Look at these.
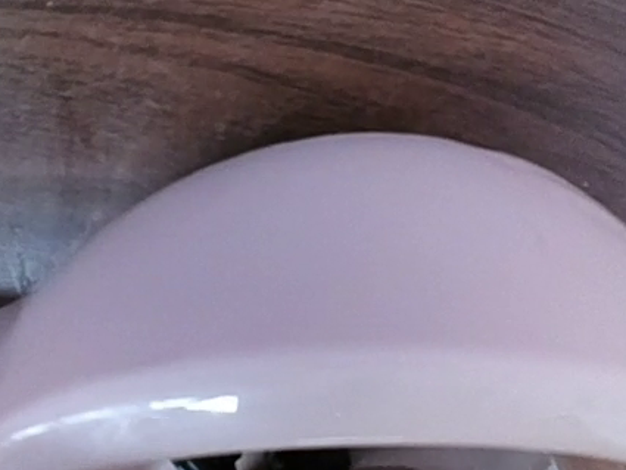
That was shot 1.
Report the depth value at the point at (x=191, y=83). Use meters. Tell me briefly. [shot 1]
The depth is 0.078 meters.
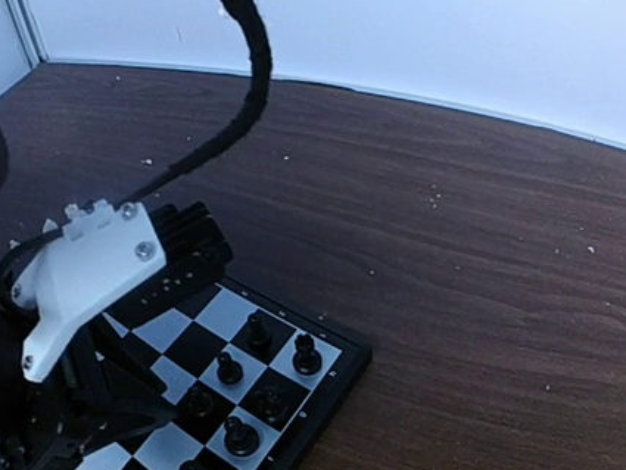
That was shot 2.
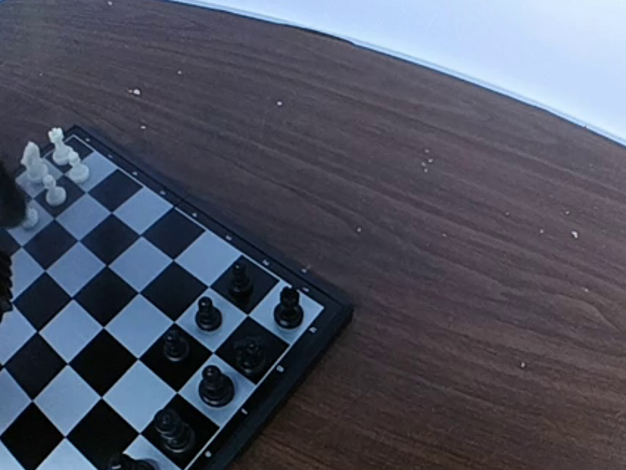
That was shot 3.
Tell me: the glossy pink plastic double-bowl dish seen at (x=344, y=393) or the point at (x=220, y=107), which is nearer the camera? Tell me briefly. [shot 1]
Going with the glossy pink plastic double-bowl dish seen at (x=344, y=393).
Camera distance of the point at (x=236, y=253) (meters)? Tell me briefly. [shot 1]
About 0.046 meters.
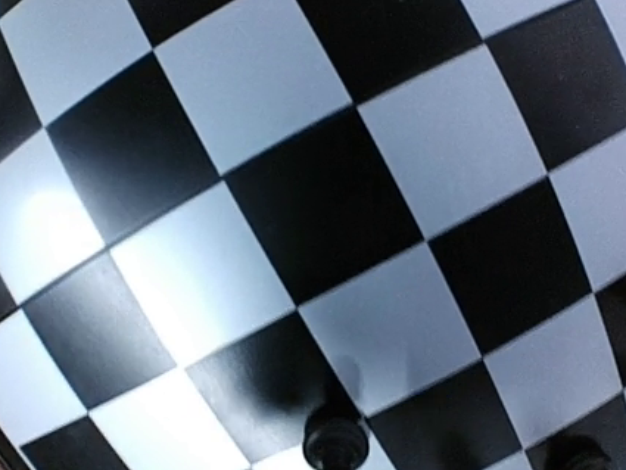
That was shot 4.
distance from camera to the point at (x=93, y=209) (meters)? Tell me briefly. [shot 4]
Looks like 0.106 meters.
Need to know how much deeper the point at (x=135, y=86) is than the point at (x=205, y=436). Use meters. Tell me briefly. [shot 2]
That's about 0.322 meters.
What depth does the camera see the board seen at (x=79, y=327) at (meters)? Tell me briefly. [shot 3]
About 0.280 meters.
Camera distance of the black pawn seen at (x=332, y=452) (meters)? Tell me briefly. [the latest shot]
It's 0.103 meters away.
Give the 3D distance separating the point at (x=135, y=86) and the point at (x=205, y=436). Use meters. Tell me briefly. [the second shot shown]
Around 0.473 meters.
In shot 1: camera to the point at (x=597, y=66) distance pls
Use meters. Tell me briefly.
The depth is 0.072 meters.
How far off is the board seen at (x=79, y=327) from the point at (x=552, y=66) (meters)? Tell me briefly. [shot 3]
0.495 meters
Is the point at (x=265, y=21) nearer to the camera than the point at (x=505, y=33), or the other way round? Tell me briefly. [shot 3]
Pretty sure it's the point at (x=505, y=33).
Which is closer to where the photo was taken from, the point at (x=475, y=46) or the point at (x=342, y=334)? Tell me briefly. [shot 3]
Going with the point at (x=342, y=334).
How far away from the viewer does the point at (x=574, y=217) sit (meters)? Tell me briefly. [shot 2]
I'd say 0.387 meters.
